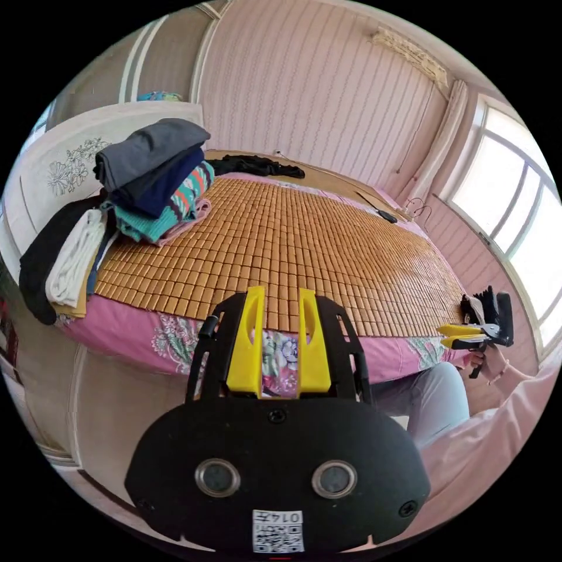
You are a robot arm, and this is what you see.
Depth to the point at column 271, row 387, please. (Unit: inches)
12.5in from the camera.
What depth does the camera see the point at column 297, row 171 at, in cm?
125.5cm from the camera.
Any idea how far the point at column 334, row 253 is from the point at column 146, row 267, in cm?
About 68.2cm, straight-line.
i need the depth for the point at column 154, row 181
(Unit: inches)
It's about 12.5in away.
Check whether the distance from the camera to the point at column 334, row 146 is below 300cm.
Yes.
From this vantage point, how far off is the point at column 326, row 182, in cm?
137.5cm.
